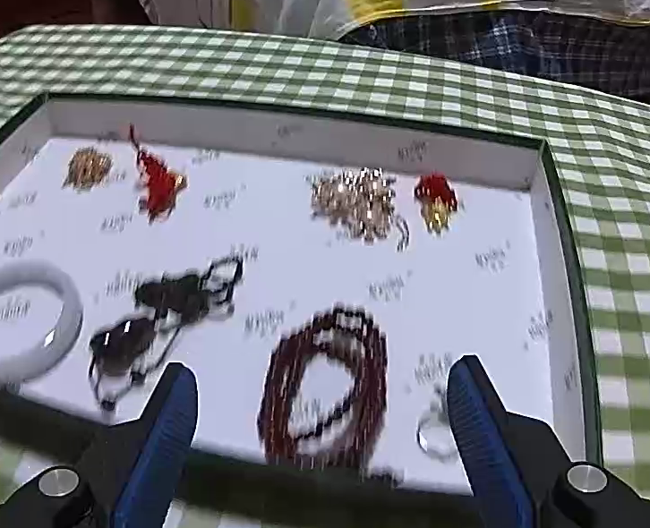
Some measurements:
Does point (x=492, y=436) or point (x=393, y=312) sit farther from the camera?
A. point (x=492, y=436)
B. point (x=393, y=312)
B
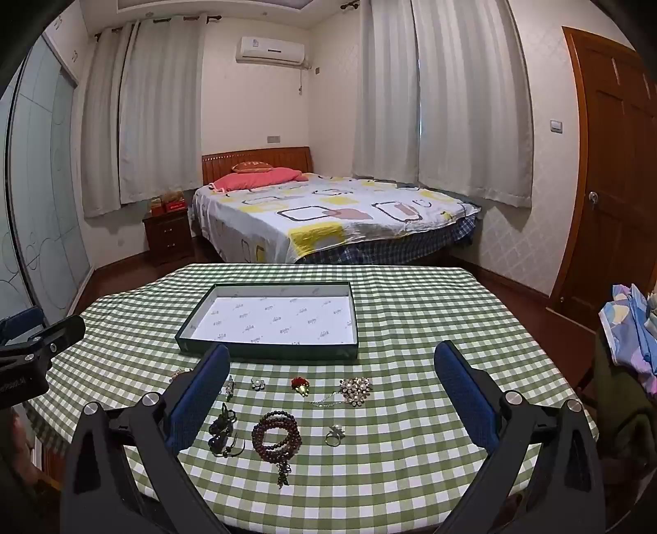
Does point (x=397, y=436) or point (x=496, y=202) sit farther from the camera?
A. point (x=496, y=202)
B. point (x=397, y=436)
A
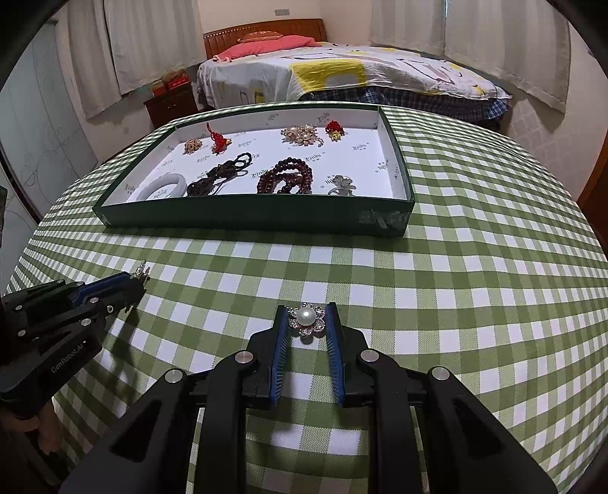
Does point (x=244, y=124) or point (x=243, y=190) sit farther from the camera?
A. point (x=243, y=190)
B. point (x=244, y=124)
B
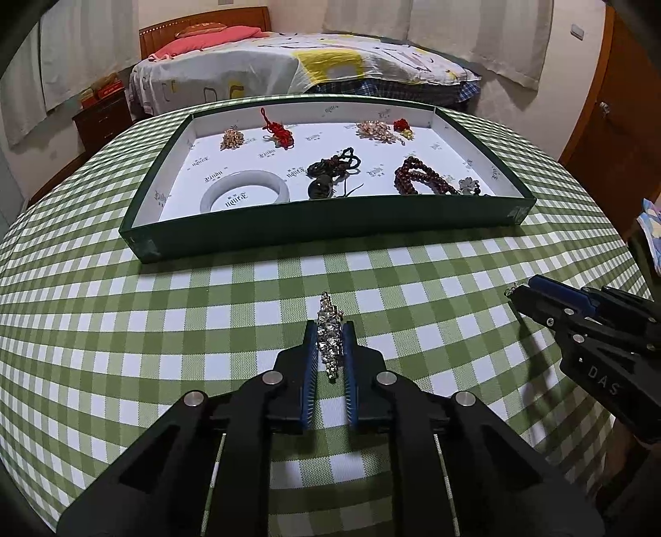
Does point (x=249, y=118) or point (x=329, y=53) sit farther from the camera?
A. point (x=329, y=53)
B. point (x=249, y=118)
A
